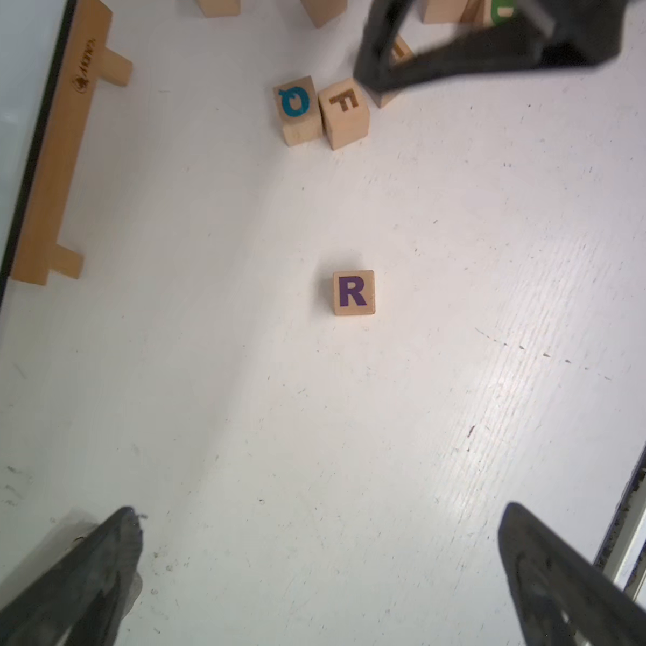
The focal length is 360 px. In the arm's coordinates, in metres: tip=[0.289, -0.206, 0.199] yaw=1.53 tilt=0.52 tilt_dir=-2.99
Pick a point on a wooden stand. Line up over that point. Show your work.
Wooden stand: pixel (89, 61)
Where the gripper would land: (349, 396)
Error right in the picture ≈ -0.178 m
Error up in the picture ≈ 0.226 m
Picture right, in the arm's axes = (cos(yaw), sin(yaw)) = (cos(1.53), sin(1.53)) = (0.041, 0.999)
Picture up, in the arm's axes = (-sin(yaw), cos(yaw)) = (-0.999, 0.041)
Move = error right · picture right + error up · picture up = -0.178 · (0.041, 0.999) + 0.226 · (-0.999, 0.041) = (-0.233, -0.169) m
Target = tip + move = (0.289, -0.206) + (-0.233, -0.169) = (0.056, -0.375) m
Distance to move = √((-0.233)² + (-0.169)²) = 0.288 m
Lined up before moving (within 0.02 m)? 0.288 ≥ 0.02, so no
